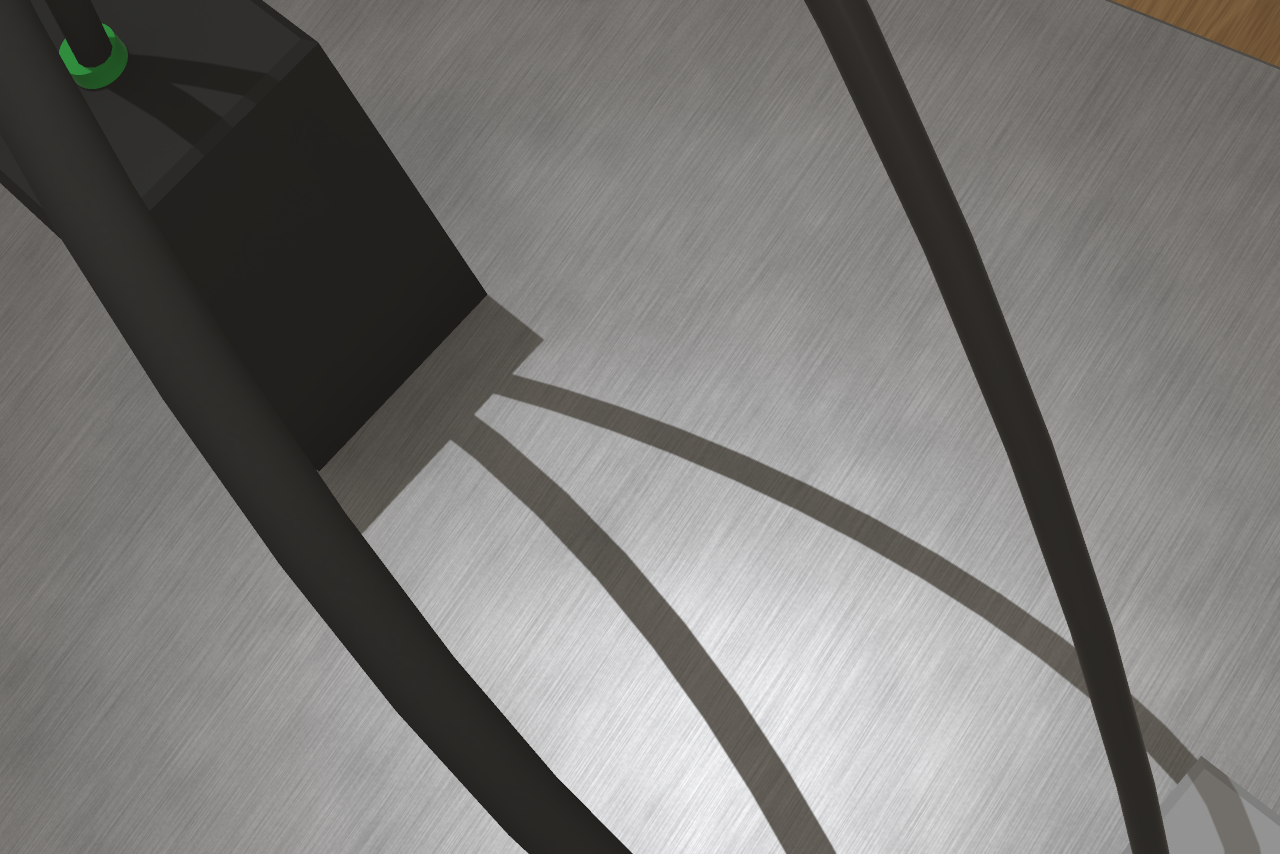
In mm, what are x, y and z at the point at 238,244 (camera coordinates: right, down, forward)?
(-84, -38, 345)

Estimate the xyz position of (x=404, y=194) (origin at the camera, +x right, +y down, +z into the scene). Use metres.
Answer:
(-0.053, -0.053, 0.377)

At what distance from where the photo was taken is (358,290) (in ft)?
1.264

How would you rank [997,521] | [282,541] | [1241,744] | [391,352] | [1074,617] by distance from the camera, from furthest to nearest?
[391,352] → [997,521] → [1241,744] → [1074,617] → [282,541]

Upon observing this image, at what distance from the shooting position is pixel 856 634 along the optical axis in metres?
0.374

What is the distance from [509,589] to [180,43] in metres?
0.146

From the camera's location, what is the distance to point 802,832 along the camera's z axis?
0.360 m

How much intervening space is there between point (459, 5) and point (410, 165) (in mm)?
52

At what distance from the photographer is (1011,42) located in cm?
42.4

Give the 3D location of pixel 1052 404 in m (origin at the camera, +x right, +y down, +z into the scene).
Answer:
(0.096, -0.005, 0.384)

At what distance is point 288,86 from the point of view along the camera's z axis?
32.8 centimetres

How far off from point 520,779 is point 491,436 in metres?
0.251

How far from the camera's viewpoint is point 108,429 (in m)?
0.439

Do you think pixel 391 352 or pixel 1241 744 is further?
pixel 391 352

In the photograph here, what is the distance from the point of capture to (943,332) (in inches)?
15.64

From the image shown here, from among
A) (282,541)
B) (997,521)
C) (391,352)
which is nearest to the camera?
(282,541)

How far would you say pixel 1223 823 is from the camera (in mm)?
307

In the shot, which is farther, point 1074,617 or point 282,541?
point 1074,617

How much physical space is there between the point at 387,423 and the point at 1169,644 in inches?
7.69

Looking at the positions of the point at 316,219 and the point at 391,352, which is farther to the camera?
the point at 391,352

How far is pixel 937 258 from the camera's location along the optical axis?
0.173 meters

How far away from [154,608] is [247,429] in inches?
11.34

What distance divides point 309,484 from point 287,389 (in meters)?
0.245
